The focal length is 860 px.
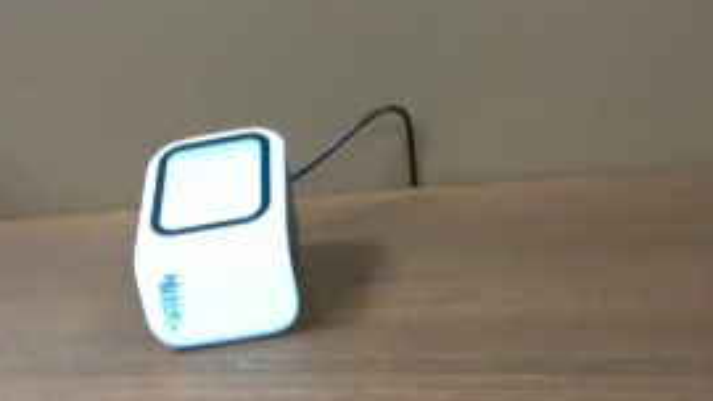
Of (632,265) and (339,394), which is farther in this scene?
(632,265)

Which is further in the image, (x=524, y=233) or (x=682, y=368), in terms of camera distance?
(x=524, y=233)

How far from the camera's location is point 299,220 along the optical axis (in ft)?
2.06

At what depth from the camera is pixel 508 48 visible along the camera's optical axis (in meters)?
0.58

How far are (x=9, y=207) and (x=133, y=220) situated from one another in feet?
0.43

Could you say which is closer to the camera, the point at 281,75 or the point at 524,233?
the point at 524,233

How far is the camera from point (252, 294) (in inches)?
18.72

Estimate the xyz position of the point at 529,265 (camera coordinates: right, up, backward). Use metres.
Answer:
(0.103, -0.039, -0.512)

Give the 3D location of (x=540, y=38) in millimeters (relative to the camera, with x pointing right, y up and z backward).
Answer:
(121, 107, -572)

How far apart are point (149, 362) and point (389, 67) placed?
0.26m

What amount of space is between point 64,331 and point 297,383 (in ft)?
0.60

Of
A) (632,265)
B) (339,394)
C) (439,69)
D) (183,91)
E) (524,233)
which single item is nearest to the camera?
(339,394)

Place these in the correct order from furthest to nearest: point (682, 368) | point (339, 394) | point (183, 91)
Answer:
point (183, 91), point (339, 394), point (682, 368)

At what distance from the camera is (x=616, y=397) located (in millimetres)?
388

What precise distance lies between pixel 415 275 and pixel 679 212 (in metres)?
0.17

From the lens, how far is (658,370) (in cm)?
40.1

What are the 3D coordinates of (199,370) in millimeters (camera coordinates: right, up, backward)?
(-87, -94, -470)

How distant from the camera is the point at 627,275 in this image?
18.93 inches

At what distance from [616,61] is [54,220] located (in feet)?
1.53

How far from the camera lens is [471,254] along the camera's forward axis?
0.54 metres

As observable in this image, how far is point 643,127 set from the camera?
585 millimetres

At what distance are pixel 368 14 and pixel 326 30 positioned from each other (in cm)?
3.3

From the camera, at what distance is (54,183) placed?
717 mm
